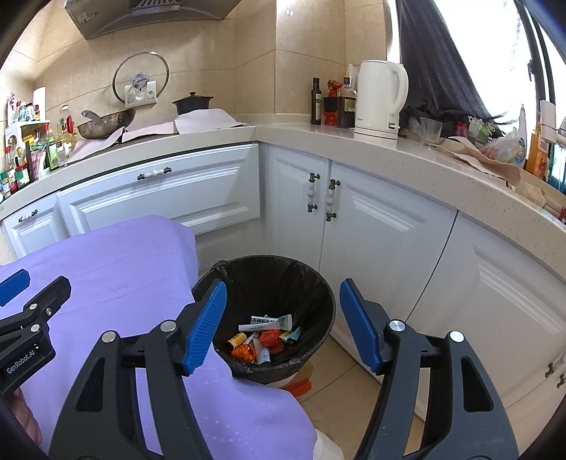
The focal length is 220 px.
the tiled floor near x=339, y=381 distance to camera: 0.657 meters.
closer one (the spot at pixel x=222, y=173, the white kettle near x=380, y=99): The white kettle near x=380, y=99.
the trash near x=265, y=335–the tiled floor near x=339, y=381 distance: 0.482 meters.
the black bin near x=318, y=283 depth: 0.420 meters.
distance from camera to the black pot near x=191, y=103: 0.808 meters.
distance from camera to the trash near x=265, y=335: 0.434 meters.
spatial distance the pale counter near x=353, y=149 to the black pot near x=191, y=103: 0.788 meters.
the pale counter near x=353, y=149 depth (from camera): 0.431 meters.
